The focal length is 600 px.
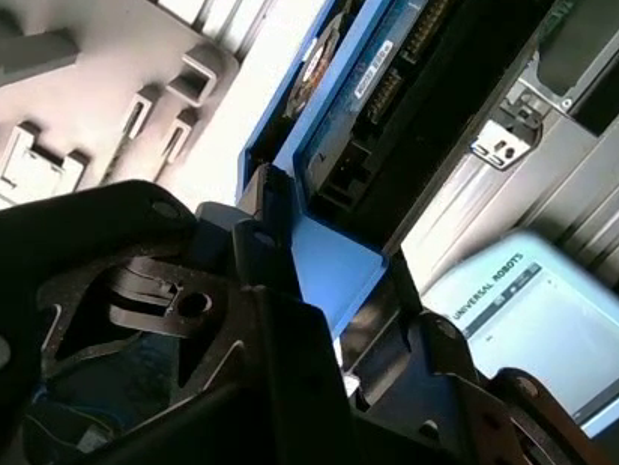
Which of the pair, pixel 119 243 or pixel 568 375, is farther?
pixel 568 375

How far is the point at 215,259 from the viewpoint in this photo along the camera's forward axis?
11.4 centimetres

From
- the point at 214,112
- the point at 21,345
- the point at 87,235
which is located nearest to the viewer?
the point at 21,345

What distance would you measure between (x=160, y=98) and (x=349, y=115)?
1.231 ft

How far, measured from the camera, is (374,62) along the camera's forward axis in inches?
5.83

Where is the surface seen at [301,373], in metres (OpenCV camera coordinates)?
(-0.001, 0.020, 0.084)

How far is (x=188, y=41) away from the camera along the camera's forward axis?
0.47m

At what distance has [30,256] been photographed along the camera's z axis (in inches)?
3.27

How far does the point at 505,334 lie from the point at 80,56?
1.427ft

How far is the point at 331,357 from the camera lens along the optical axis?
0.296ft

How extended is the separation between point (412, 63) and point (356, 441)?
3.72 inches

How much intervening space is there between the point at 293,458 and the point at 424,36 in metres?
0.10

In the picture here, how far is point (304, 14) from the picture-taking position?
472mm

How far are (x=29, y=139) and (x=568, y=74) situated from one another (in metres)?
0.41

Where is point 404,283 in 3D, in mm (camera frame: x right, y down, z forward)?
(23, 12, 142)

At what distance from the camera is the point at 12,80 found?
388 millimetres

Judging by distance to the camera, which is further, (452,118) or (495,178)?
(495,178)

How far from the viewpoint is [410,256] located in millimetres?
547

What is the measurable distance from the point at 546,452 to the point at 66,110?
48.4 centimetres

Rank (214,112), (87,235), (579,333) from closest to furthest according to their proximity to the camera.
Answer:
1. (87,235)
2. (214,112)
3. (579,333)

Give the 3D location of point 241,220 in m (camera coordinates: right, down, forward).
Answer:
(-0.014, -0.002, 0.124)

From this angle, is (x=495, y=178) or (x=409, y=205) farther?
(x=495, y=178)

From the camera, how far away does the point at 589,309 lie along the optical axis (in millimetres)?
525
